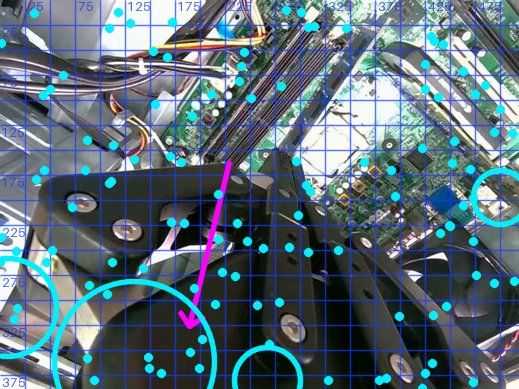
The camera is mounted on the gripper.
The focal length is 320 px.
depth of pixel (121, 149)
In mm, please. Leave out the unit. 226
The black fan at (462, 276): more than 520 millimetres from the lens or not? no
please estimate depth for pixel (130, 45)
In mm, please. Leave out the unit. 261
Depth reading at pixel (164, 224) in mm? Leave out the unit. 96
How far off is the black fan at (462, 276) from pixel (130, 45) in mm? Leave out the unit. 308
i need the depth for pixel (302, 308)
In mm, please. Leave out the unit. 68
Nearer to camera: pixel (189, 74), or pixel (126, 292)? pixel (126, 292)
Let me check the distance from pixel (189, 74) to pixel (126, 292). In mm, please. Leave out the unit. 172
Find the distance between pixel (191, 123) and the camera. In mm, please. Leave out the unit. 275
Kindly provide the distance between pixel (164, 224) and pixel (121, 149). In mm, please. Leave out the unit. 152
